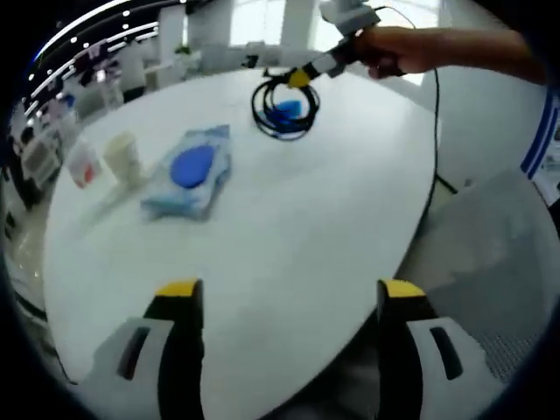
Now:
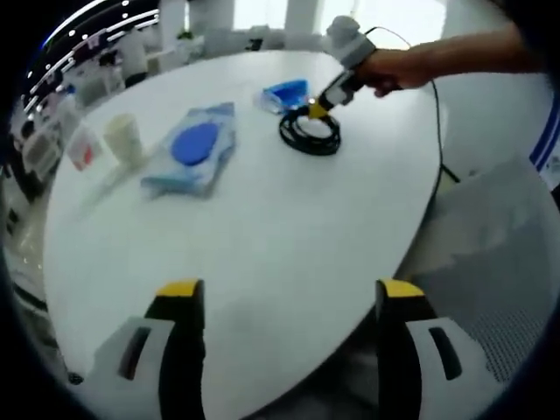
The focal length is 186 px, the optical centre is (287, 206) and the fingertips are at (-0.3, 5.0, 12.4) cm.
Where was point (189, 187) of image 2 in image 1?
[187, 210]
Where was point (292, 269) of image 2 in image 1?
[289, 284]
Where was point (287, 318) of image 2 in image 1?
[286, 327]
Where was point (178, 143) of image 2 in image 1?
[177, 164]
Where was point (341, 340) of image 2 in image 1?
[342, 347]
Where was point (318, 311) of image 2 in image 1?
[318, 321]
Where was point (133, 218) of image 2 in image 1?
[133, 238]
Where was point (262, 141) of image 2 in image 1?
[257, 163]
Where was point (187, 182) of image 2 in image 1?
[185, 205]
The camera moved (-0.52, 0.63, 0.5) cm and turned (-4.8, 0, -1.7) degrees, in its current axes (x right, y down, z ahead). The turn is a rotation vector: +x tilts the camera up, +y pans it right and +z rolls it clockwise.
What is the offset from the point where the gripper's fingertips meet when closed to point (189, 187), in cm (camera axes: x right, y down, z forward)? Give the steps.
In image 1: (187, 210)
Lens distortion: small
Corrected for the turn = (187, 210) rotated by (4.8, 0, 1.7) degrees = (187, 191)
Parallax in y = 191 - 187 = 4 px, too small to triangulate
Estimated depth ~ 20.8 cm
Right of the camera ~ -12.1 cm
Down from the camera ~ -2.4 cm
Offset = (right, down, depth) - fingertips = (-12.1, -2.4, 20.8) - (-0.3, 5.0, 12.4) = (-11.8, -7.4, 8.4) cm
Would closing now pinch that exact spot? no
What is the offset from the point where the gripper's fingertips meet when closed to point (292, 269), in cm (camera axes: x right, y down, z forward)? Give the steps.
In image 1: (289, 284)
Lens distortion: small
Corrected for the turn = (289, 284) rotated by (4.8, 0, 1.7) degrees = (287, 266)
Parallax in x = 287 - 292 = -5 px, too small to triangulate
Estimated depth ~ 17.4 cm
Right of the camera ~ 0.5 cm
Down from the camera ~ 6.1 cm
Offset = (right, down, depth) - fingertips = (0.5, 6.1, 17.4) - (-0.3, 5.0, 12.4) = (0.8, 1.1, 5.0) cm
Would closing now pinch that exact spot? no
